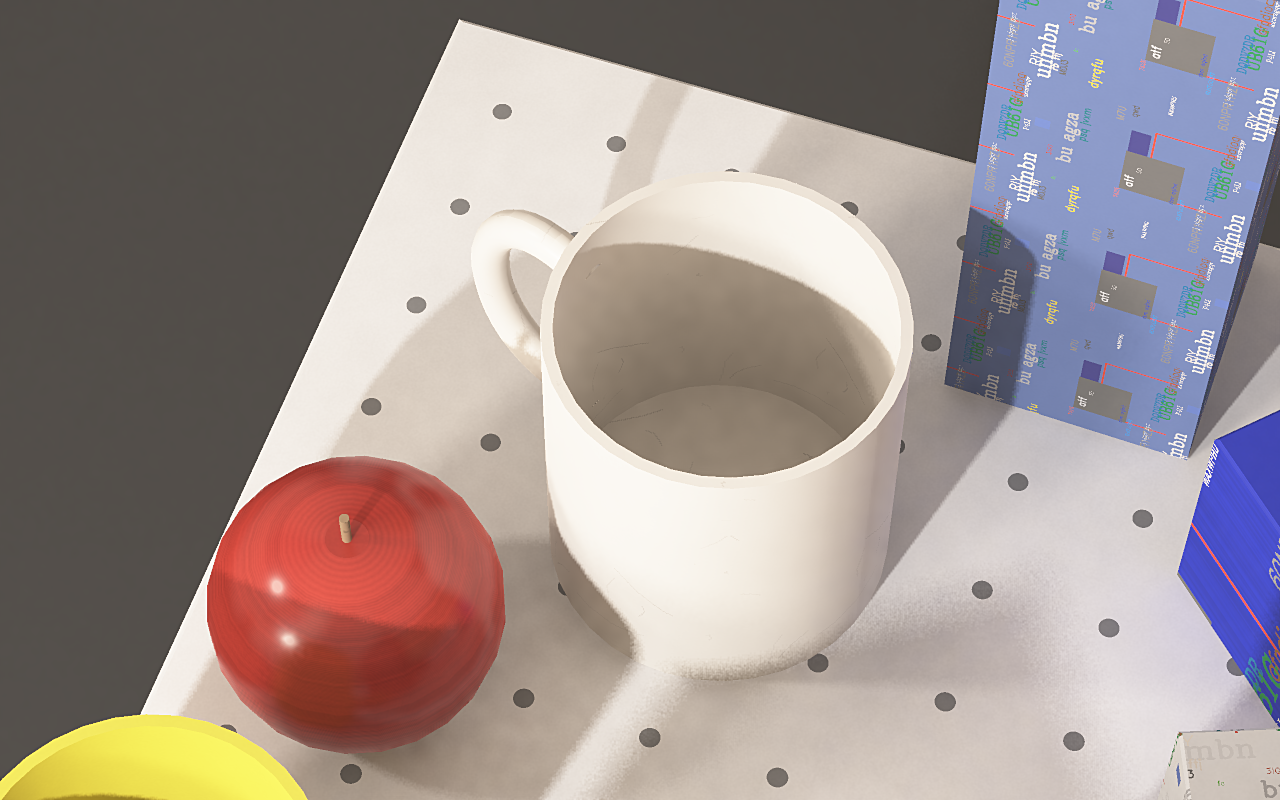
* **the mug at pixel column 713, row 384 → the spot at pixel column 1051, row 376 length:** 9 cm
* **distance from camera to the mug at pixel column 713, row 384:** 96 cm
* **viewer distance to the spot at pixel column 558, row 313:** 87 cm
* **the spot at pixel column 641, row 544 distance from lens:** 87 cm
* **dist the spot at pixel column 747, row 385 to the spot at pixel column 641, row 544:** 10 cm
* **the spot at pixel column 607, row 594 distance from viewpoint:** 90 cm
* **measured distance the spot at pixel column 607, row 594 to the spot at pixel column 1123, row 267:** 15 cm
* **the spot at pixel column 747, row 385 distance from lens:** 96 cm
